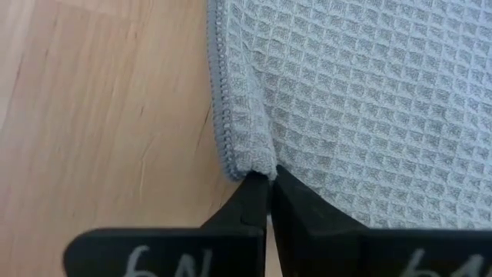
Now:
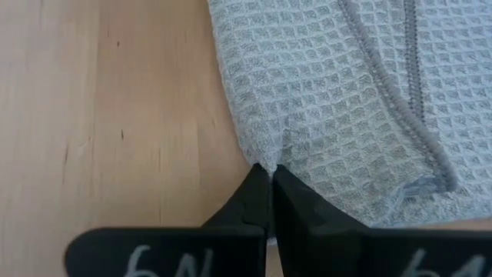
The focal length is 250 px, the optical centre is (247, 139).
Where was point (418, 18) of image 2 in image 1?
out of view
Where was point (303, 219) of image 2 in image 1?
on the gripper
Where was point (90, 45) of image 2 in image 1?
out of view
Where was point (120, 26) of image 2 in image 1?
out of view
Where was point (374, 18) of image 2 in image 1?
out of view
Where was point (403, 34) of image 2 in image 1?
out of view
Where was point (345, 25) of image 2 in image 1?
out of view
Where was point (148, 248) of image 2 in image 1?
on the gripper
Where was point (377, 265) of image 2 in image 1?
on the gripper
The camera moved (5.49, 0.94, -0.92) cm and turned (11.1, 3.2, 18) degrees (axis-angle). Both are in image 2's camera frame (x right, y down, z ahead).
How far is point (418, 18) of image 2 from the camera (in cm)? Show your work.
Match in image 1: out of view, so can't triangulate
Depth ≈ 14.1 cm
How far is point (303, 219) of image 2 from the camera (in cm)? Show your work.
Match in image 1: it moves with the camera, so can't triangulate
Depth ≈ 6.2 cm
